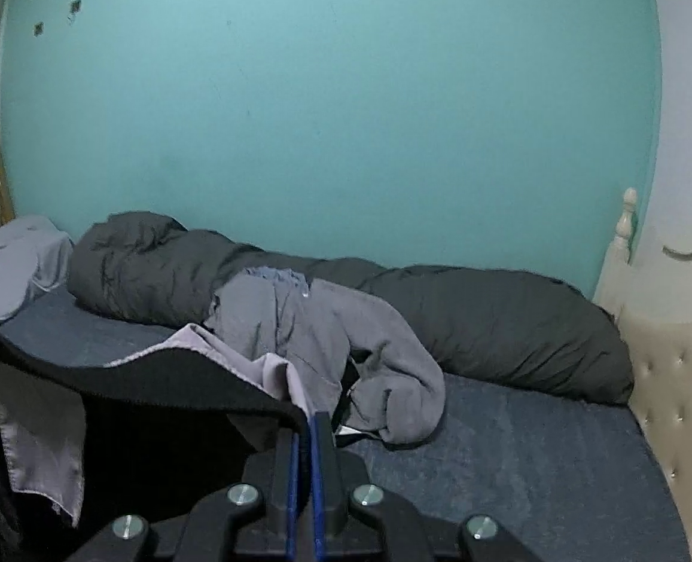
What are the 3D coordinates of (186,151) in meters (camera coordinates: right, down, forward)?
(-0.579, -0.504, 1.242)

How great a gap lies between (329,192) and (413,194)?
10.96 inches

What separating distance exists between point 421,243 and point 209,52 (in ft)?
3.35

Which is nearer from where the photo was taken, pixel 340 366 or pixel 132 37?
pixel 340 366

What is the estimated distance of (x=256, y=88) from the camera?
1.13m

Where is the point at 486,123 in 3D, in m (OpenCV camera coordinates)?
(0.459, -0.515, 1.061)

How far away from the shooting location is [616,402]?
0.80 m

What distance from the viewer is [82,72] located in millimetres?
1124

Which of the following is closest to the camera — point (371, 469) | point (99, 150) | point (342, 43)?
point (371, 469)

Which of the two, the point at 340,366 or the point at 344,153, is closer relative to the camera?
the point at 340,366

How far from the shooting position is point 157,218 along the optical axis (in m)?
1.15

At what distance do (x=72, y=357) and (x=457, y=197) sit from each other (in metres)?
1.25

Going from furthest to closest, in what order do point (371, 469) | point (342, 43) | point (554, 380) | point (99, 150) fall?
point (99, 150), point (342, 43), point (554, 380), point (371, 469)

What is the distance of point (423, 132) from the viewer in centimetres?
111.0

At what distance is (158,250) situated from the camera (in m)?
1.04

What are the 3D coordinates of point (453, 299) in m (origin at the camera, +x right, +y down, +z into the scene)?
(0.287, 0.043, 0.959)

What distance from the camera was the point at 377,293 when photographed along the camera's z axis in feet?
3.25

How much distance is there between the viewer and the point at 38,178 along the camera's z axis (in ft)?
4.36

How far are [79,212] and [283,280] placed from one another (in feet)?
4.09

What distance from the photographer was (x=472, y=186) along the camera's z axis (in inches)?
45.13

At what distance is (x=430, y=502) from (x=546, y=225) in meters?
0.98

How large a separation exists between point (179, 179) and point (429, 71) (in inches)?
38.36

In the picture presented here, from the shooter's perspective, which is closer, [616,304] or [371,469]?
[371,469]
